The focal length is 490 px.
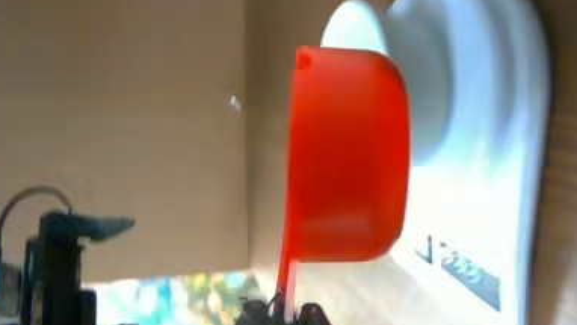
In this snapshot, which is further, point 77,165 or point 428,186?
point 77,165

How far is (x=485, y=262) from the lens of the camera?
0.293 m

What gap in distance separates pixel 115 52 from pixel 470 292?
91.7cm

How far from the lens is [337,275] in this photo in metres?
0.595

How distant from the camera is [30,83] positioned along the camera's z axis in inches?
39.23

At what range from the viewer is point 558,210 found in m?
0.262

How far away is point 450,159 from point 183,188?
889 mm

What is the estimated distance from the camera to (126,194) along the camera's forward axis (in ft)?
3.543

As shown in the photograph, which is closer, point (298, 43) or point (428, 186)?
point (428, 186)

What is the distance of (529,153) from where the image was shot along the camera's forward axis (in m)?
0.255

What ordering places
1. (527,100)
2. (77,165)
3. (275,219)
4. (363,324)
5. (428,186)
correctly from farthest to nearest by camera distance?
(77,165) → (275,219) → (363,324) → (428,186) → (527,100)

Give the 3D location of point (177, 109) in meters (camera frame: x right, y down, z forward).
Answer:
(-0.244, -0.117, 1.079)

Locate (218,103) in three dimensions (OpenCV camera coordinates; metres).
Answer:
(-0.157, -0.133, 1.099)

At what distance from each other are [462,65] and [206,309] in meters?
2.685

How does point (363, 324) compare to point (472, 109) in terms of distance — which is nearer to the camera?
point (472, 109)

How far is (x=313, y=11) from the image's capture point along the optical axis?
63.3cm

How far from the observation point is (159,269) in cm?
112.4

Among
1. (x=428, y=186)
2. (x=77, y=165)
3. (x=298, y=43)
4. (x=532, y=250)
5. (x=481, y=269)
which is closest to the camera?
(x=532, y=250)

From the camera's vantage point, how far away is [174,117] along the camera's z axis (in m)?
1.080

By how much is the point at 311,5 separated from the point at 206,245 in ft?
2.240

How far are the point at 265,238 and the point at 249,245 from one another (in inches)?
6.36

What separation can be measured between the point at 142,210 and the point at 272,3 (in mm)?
548

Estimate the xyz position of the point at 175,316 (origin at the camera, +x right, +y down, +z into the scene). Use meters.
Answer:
(-0.611, 0.835, 2.686)
